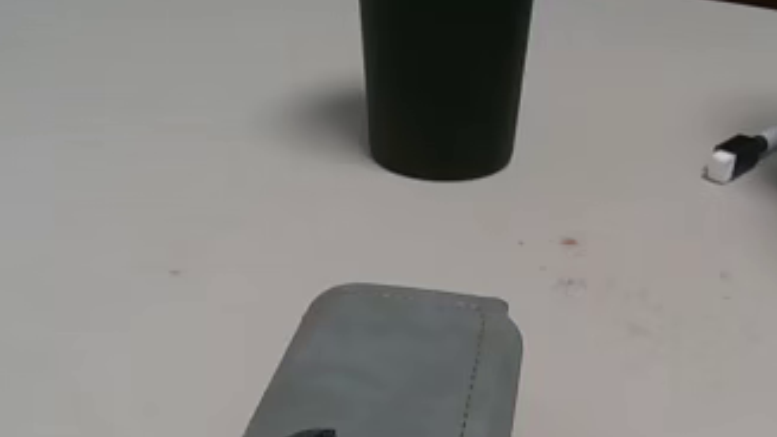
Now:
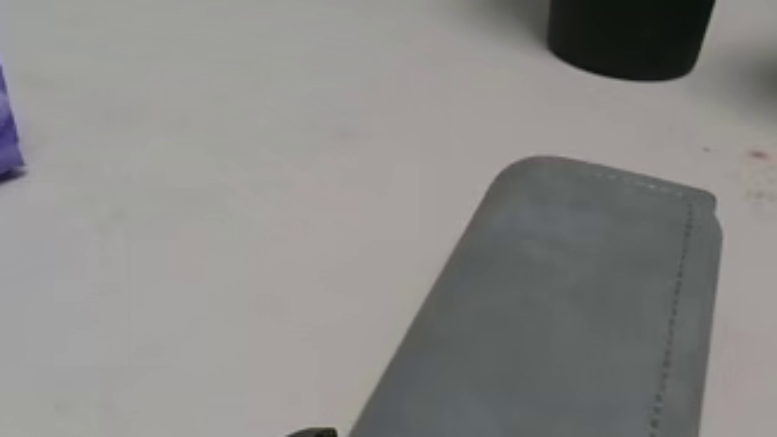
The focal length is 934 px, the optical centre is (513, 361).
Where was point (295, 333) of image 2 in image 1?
out of view
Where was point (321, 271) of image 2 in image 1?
[151, 416]
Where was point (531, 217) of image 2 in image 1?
[333, 348]
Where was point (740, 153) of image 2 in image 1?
[550, 242]
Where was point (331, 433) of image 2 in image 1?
on the gripper
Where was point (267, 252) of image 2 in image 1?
[97, 404]
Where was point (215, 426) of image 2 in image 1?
out of view
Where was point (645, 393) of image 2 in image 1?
out of view
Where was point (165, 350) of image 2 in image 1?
out of view
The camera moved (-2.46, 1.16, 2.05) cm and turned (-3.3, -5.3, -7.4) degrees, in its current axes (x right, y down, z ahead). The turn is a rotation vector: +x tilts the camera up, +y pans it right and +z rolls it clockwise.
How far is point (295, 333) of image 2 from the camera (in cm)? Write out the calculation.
Same point in image 1: out of view, so can't triangulate
Estimated depth ≈ 20.7 cm
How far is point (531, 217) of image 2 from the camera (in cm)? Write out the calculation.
Same point in image 1: (333, 348)
Lens distortion: small
Corrected for the turn = (333, 348) rotated by (3.3, 5.3, 7.4) degrees = (427, 277)
Shift in x = 427 - 531 = -104 px
Pixels from centre = 427 - 513 = -86 px
Depth = (focal length × move right - pixels from centre × move ahead) / shift = (934 × (-2.46) - (-86) × 2.05) / (-104) = (-2297.64 - (-176.3)) / (-104) = -2121.34 / (-104) = 20.4 cm
